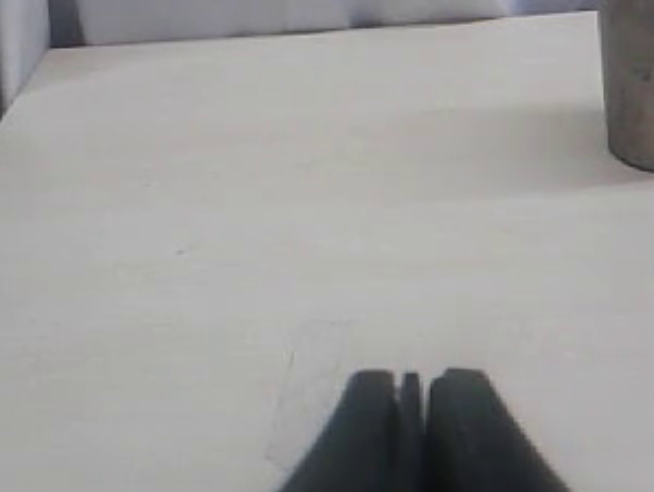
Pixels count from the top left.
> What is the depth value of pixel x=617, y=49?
Approximately 47.8 cm
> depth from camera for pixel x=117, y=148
Approximately 59.5 cm
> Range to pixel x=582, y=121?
Approximately 55.4 cm
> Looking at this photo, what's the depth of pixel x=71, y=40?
Approximately 72.1 cm
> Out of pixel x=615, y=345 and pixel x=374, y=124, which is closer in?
Pixel x=615, y=345
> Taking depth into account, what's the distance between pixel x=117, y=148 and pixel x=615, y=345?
Approximately 30.5 cm
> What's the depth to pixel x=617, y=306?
Approximately 42.6 cm
